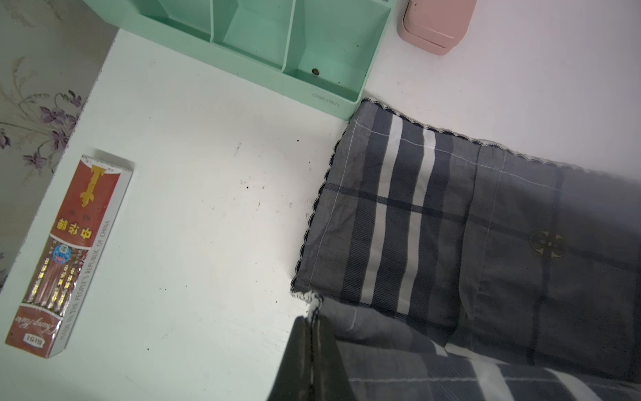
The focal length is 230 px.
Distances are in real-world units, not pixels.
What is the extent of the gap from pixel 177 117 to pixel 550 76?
0.46 metres

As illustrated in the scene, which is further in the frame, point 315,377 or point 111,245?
point 111,245

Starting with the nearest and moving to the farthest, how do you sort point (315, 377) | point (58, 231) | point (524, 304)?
point (315, 377)
point (58, 231)
point (524, 304)

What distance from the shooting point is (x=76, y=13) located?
0.888ft

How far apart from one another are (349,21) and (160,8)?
0.22m

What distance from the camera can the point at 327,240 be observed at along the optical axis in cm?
26.2

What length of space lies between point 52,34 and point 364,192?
402 mm

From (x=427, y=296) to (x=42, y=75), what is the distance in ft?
1.65

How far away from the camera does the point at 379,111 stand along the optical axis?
27.1 cm

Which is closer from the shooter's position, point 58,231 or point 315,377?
point 315,377

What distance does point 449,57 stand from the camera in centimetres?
28.3

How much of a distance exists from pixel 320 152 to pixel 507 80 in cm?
24.5

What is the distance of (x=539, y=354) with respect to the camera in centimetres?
26.0

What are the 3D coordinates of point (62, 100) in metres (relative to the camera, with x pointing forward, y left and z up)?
(0.283, 0.328, 0.119)

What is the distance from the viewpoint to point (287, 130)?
0.27 metres

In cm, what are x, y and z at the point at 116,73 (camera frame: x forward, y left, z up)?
(26.7, 24.5, 14.2)

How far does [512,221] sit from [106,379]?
476 mm

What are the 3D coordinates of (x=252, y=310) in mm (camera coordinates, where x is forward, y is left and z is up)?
(253, 75, -113)

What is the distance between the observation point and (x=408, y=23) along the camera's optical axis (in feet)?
0.86

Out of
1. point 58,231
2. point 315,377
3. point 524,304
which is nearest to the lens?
point 315,377

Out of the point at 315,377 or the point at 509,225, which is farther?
the point at 509,225

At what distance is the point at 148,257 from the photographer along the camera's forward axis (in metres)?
0.25

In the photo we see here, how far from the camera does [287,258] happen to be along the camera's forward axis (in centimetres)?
25.9
